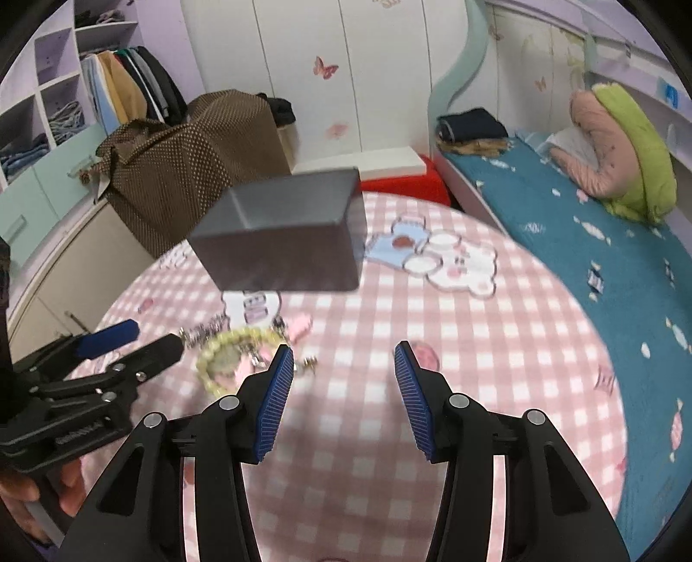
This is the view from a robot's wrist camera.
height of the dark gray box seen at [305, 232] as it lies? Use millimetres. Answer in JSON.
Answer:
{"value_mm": 68}
